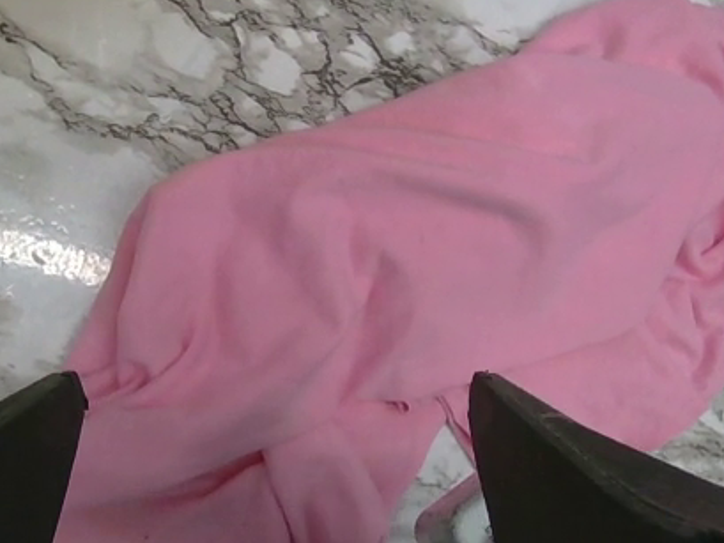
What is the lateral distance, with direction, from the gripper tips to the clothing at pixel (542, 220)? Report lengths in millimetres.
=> right by 118
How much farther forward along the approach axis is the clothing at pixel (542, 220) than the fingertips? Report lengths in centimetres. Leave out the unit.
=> 15.3
